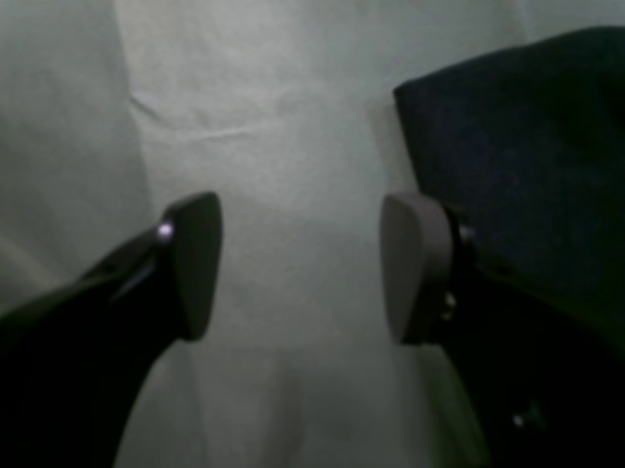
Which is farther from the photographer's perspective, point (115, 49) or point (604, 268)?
point (115, 49)

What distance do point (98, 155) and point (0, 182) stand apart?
0.069m

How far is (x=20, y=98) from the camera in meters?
0.229

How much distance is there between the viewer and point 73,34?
0.233m

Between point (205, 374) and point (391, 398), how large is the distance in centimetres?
9.9

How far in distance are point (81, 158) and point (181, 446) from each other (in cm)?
18.1

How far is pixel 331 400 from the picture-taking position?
182 mm

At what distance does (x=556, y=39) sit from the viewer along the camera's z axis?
0.192 m

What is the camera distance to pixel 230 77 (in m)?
0.218

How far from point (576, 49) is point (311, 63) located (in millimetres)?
143

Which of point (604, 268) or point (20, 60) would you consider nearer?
point (604, 268)

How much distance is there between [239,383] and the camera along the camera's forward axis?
0.616 feet

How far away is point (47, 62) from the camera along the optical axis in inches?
9.13

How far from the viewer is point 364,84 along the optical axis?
0.689ft

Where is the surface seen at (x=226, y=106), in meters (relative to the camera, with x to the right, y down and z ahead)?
(-0.052, -0.077, 0.215)

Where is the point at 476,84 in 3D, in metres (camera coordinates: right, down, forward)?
(0.088, -0.081, 0.194)

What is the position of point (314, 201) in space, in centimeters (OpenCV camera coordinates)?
(0.1, -1.8, 20.0)

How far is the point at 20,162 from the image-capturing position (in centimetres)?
22.2

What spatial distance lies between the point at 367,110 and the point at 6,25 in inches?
10.15

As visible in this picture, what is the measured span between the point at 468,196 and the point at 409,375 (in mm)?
97
